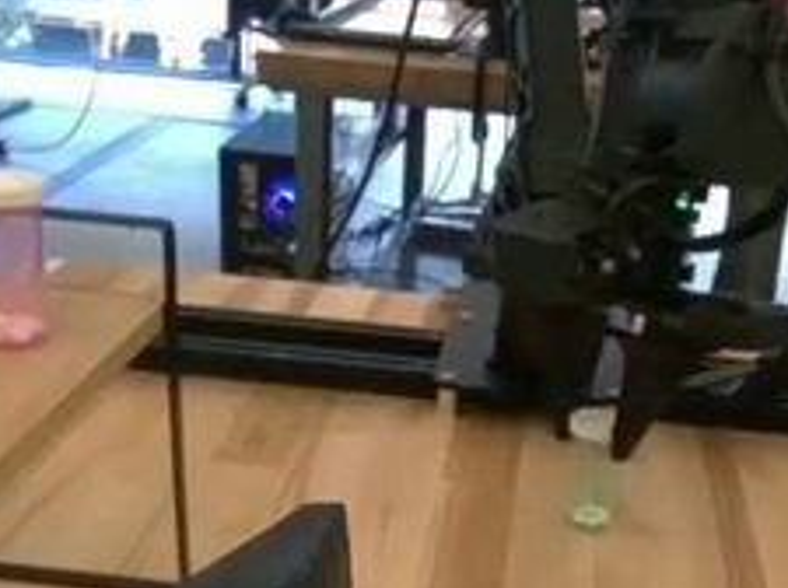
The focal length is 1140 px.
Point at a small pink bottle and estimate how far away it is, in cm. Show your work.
Pixel: (5, 190)
Opposite edges: (2, 169), (8, 348)
Apparent size = √((8 - 2)² + (348 - 169)²) = 179 px
True size ≈ 6.5 cm
Depth = focal length × true size / apparent size = 1140 × 6.5 / 179 = 41.4 cm
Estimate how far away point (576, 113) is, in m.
0.68
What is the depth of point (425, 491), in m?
0.64
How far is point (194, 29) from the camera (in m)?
4.40
